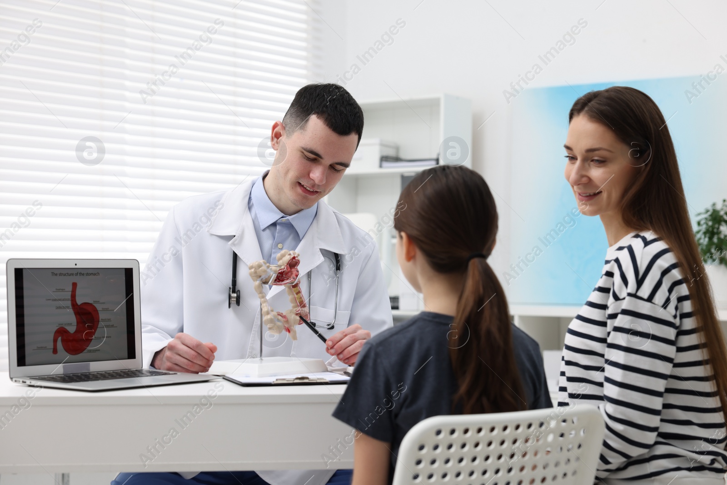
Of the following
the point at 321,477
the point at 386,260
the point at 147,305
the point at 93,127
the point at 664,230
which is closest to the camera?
the point at 664,230

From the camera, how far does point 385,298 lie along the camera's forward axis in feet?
6.95

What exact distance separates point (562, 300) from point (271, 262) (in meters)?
1.98

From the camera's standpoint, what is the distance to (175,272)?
1932 mm

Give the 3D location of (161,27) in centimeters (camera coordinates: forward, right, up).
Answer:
(318, -99, 105)

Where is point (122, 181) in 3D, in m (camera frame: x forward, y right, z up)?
(3.01, -1.12, 0.28)

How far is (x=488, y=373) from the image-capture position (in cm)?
106

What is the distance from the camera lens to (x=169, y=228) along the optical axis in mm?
1977

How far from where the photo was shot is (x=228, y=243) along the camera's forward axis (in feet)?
6.23

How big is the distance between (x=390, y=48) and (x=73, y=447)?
332cm

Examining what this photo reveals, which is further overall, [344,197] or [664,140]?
[344,197]

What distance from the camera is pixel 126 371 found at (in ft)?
4.74

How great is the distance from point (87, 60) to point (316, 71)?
1.35 m

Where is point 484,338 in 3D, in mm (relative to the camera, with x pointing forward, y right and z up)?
(1059, 198, -157)

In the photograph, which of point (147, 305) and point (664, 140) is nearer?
point (664, 140)

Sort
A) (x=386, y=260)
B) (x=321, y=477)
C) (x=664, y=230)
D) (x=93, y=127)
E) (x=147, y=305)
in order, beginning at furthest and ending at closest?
(x=386, y=260) → (x=93, y=127) → (x=147, y=305) → (x=321, y=477) → (x=664, y=230)

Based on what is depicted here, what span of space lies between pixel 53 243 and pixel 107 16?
1.07m

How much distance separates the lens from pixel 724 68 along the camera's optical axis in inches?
124

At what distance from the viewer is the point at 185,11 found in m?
3.27

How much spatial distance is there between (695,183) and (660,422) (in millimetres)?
2302

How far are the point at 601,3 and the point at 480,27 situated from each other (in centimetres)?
67

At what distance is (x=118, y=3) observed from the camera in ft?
9.93

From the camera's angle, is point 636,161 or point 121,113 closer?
point 636,161
